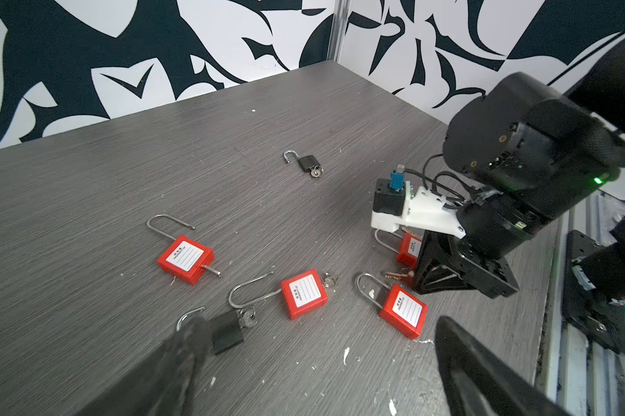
Which way must the camera pan, right or left, for the red padlock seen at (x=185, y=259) to leave the frame without ever passing the middle?
=> Right
Which side of the red padlock is the midpoint between the red padlock and the labelled lock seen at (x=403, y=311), left or right?
=> Right
